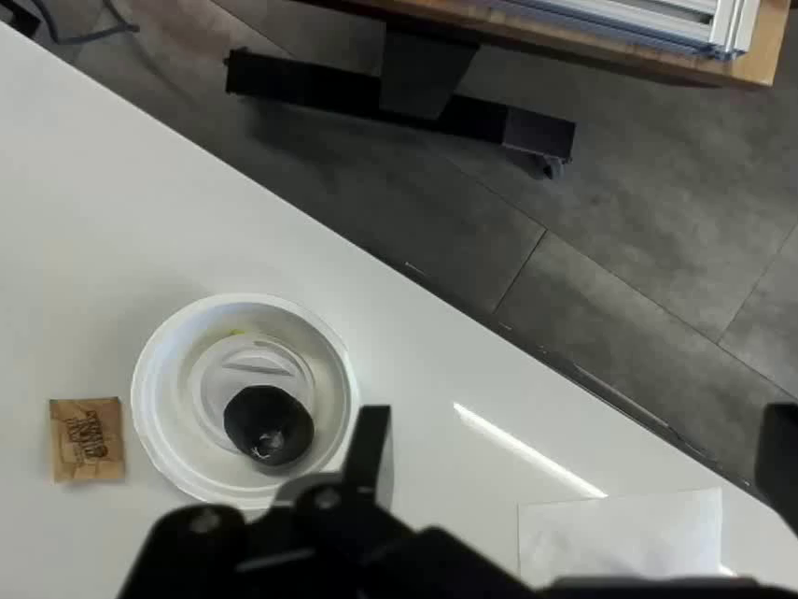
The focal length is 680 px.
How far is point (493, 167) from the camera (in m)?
1.377
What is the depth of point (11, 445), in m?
0.513
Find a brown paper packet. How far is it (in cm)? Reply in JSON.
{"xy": [87, 419], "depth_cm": 51.4}
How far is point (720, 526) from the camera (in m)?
0.597
